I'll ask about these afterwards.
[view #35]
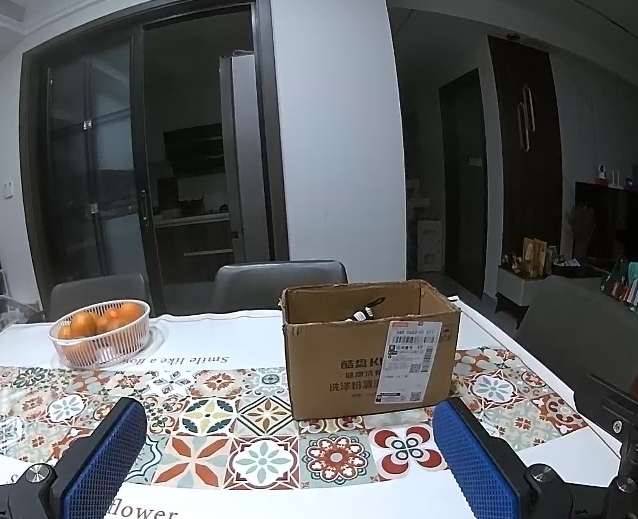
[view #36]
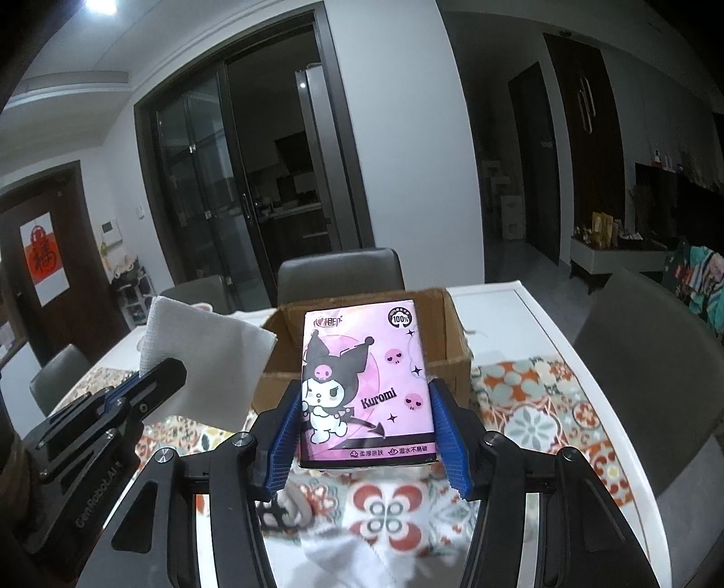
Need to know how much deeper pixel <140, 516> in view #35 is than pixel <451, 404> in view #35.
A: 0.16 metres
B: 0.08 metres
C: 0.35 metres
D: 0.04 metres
A
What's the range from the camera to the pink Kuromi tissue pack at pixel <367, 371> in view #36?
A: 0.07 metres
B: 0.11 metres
B
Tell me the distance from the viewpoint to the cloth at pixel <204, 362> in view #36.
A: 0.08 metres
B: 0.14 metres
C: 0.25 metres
B
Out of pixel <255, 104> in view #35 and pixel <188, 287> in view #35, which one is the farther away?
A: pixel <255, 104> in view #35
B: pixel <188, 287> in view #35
B
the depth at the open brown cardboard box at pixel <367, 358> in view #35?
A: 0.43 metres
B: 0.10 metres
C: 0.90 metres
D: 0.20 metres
A
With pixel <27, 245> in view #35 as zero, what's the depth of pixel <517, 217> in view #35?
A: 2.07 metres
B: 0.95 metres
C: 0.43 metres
B
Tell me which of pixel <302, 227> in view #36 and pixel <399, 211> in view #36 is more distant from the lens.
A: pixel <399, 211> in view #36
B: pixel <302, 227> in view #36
B
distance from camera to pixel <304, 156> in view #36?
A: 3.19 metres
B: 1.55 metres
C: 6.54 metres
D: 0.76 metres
A
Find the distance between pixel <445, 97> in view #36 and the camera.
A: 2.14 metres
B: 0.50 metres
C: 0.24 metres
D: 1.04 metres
D
